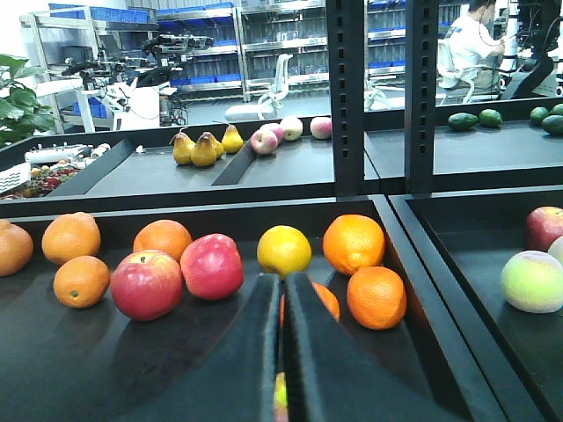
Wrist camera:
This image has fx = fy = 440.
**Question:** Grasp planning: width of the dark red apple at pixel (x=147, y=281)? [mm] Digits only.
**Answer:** 93

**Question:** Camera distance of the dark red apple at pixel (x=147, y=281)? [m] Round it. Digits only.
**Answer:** 0.57

